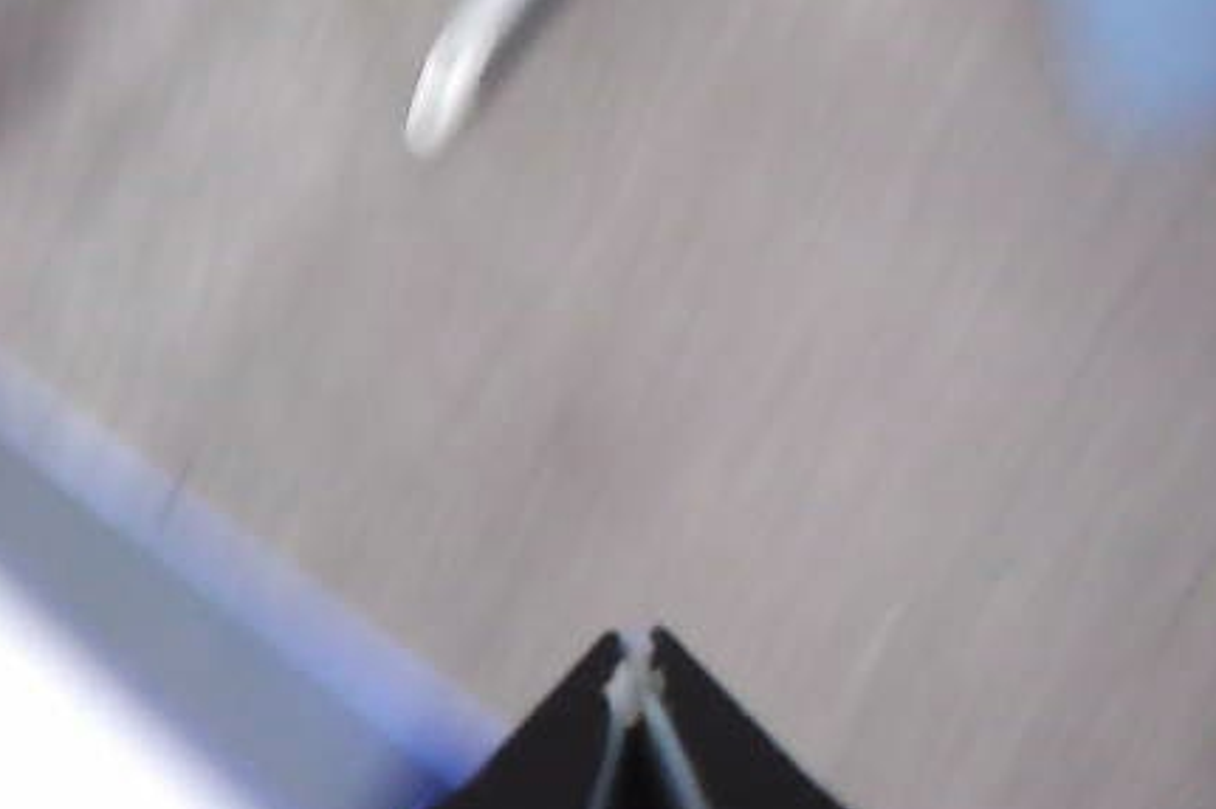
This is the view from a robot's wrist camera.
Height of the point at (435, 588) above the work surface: 0.0 inches
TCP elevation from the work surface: 7.7 inches
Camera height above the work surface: 12.7 inches
